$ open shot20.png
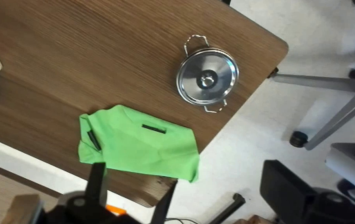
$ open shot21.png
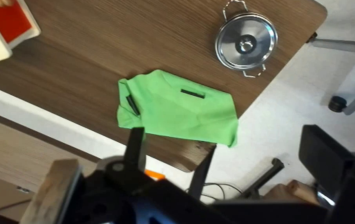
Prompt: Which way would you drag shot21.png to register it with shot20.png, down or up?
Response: down

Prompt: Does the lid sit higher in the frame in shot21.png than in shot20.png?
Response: yes

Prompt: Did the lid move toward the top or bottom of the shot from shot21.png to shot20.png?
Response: bottom

